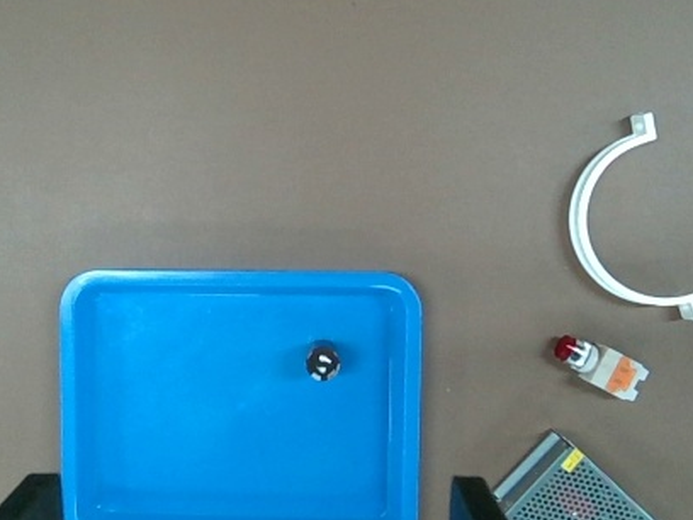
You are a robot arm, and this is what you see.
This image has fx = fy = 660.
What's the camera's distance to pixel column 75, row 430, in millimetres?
594 millimetres
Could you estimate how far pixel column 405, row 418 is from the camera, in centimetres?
61.5 centimetres
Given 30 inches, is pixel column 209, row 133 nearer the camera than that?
Yes
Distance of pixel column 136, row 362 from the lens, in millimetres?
618 millimetres
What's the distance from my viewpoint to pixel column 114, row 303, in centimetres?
61.5 centimetres
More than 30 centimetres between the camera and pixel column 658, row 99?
Yes
